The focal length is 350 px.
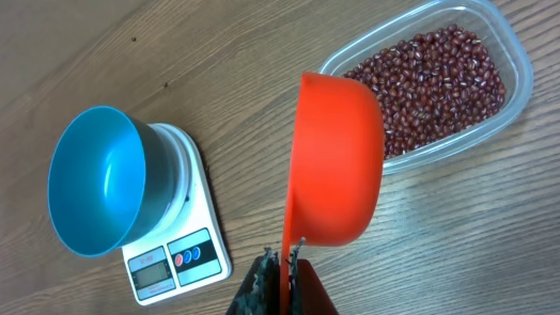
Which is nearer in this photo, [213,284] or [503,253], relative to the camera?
[503,253]

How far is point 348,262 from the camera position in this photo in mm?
351

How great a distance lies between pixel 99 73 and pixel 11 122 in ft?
0.853

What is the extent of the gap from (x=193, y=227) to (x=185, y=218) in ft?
0.055

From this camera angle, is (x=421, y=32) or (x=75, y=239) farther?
(x=75, y=239)

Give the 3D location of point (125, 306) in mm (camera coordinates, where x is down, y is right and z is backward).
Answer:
(206, -212, -486)

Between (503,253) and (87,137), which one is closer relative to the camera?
(503,253)

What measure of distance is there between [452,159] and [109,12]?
1.766 ft

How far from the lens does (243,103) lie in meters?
0.434

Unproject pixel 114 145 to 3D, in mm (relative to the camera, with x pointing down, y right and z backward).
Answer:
(-16, -216, -459)

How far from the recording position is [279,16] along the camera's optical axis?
1.391ft

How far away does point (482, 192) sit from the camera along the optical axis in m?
0.302

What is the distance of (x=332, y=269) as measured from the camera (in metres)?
0.358

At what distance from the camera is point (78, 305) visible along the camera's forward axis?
531 millimetres

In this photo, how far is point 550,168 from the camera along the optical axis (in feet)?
0.922

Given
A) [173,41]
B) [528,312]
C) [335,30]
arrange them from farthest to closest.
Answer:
[173,41] > [335,30] > [528,312]

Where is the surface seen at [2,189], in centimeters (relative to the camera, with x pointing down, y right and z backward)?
(6.0, -52.4, -66.8)

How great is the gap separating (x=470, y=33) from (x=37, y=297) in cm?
71.2

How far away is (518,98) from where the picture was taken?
0.236 m

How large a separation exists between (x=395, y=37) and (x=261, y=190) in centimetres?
21.9

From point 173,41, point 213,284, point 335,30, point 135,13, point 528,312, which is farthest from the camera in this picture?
point 135,13

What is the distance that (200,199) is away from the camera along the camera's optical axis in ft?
1.377

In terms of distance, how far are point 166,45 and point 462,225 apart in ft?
1.477
